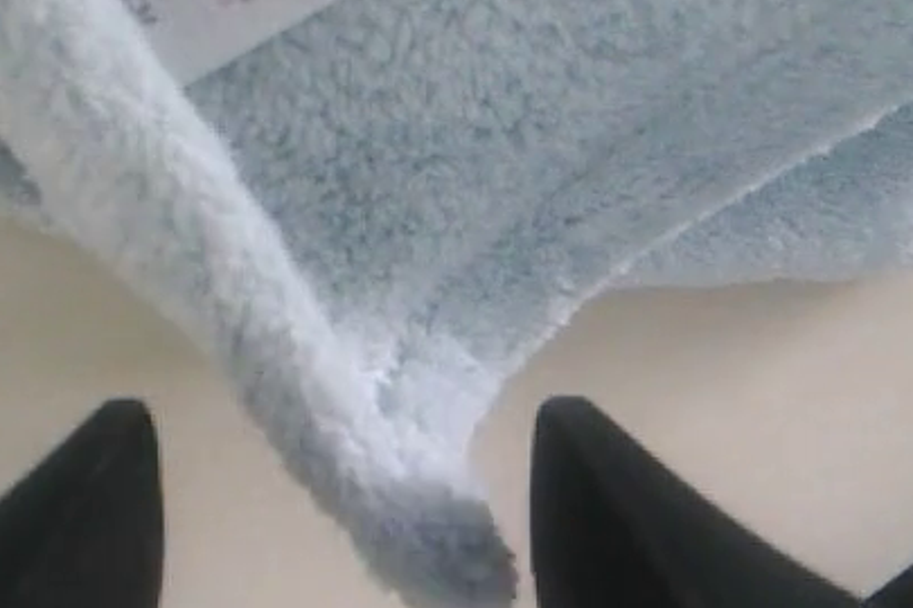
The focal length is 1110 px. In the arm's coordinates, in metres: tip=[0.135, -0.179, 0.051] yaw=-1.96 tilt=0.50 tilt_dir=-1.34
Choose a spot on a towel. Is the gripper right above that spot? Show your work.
Towel: pixel (386, 510)
Spot straight below the gripper: (365, 529)
Gap right in the image ≈ -0.002 m
Gap up in the image ≈ 0.006 m
Image right, in the arm's axes = (cos(yaw), sin(yaw)) = (cos(-1.96), sin(-1.96)) = (-0.379, -0.925)
Image up, in the arm's axes = (-sin(yaw), cos(yaw)) = (0.925, -0.379)
Move = gap right × image right + gap up × image up = -0.002 × (-0.379, -0.925) + 0.006 × (0.925, -0.379) = (0.006, 0.000) m
Target = tip + move = (0.135, -0.179) + (0.006, 0.000) = (0.141, -0.179) m
Distance to move = √(0.006² + 0.000²) = 0.006 m
Lined up (within 0.02 m)? 0.006 < 0.02, so yes
